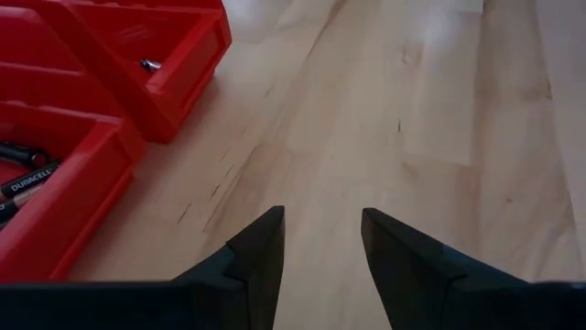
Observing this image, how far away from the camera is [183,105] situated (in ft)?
0.62

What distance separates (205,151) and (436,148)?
0.15 m

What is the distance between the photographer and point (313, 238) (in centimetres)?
16.0

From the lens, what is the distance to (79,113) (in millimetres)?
154

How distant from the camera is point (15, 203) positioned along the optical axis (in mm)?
168

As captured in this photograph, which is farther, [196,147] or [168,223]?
[196,147]

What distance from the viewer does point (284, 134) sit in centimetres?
20.5

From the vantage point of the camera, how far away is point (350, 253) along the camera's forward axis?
0.505 feet

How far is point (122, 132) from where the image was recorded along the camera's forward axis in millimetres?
151

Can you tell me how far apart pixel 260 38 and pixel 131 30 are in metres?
0.11

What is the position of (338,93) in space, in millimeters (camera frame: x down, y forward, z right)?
(-56, 225, 33)

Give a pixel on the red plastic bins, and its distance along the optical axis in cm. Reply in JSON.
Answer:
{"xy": [120, 82], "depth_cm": 14.7}

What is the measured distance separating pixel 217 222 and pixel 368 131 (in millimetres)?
114

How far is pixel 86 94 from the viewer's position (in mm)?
143

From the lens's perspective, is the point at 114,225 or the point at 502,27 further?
the point at 502,27

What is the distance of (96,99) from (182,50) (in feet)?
0.21

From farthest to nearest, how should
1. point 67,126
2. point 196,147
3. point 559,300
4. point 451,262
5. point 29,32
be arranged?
1. point 196,147
2. point 67,126
3. point 29,32
4. point 451,262
5. point 559,300

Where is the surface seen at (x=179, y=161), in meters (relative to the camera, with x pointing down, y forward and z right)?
(-0.004, 0.197, -0.077)
